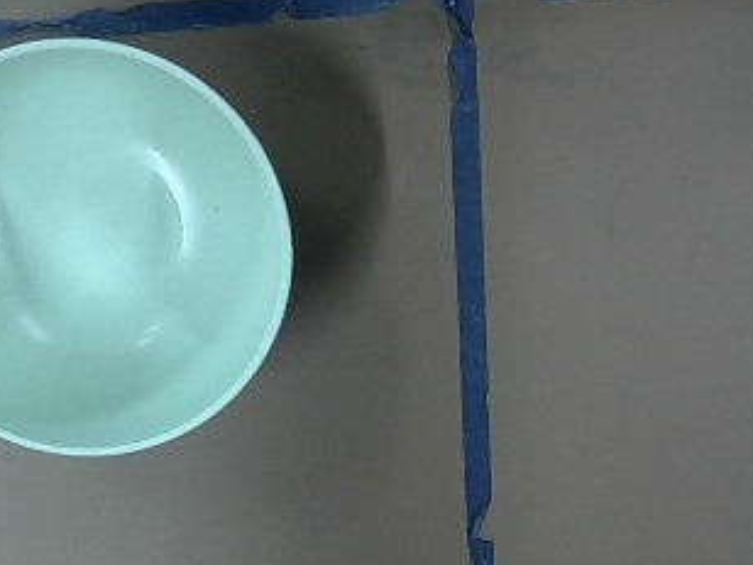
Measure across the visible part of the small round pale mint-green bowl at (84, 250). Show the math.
Real size ≈ 13.4 cm
Edge pixels: (80, 40), (80, 453)
Apparent size = 453 − 40 = 413 px
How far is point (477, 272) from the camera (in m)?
0.410
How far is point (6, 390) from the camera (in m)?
0.387
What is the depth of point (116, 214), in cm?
40.4
